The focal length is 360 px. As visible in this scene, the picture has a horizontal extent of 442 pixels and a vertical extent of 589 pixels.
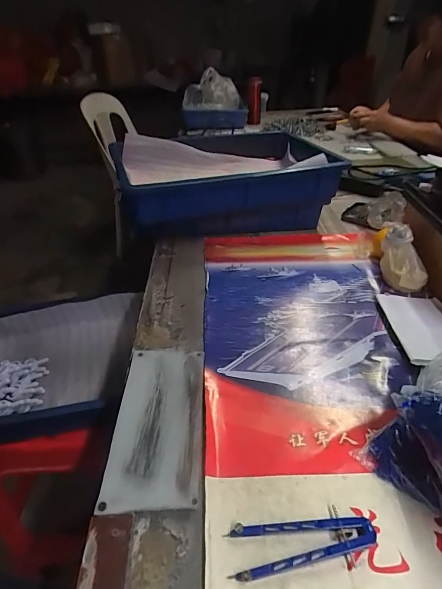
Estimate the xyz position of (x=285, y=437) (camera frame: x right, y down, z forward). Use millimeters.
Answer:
(70, 155, 391)

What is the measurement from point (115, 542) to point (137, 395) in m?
0.15

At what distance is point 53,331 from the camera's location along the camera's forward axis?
30.46 inches

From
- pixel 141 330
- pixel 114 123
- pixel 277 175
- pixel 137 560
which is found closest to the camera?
pixel 137 560

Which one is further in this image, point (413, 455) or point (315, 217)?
point (315, 217)

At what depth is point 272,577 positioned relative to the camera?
0.950ft

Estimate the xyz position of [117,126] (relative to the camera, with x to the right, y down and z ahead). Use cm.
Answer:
(-55.4, -90.0, 192.8)

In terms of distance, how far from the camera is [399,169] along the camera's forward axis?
883mm

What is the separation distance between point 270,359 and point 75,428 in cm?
33.6

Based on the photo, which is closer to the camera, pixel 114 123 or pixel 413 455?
pixel 413 455

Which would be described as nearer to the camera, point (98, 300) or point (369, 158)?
point (98, 300)

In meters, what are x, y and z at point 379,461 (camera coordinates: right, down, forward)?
(0.158, 0.166, 0.360)

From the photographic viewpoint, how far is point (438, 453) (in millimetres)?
305

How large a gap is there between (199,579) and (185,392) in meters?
0.18

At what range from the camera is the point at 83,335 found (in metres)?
0.79

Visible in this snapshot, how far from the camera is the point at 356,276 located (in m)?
0.64

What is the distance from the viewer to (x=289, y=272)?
65.6 cm

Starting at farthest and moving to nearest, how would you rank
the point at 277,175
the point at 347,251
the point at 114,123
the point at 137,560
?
the point at 114,123
the point at 347,251
the point at 277,175
the point at 137,560

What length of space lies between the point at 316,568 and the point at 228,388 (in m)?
0.20

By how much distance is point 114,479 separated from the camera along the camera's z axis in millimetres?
343

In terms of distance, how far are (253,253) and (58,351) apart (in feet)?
1.52

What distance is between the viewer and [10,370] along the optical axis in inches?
23.04

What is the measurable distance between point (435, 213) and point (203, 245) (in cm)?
42.0
